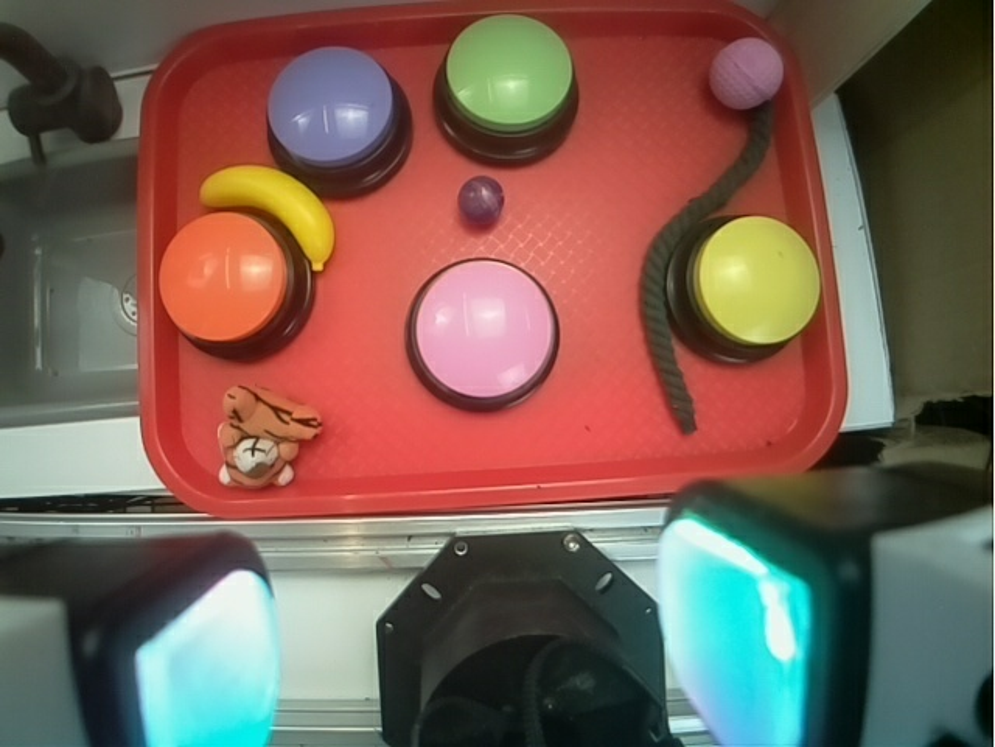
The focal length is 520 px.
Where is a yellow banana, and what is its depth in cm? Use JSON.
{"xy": [282, 204], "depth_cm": 28.7}
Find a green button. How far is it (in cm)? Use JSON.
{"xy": [506, 70], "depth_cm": 27.8}
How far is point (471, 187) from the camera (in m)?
0.285
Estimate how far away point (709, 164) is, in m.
0.309
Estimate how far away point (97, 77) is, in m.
0.287
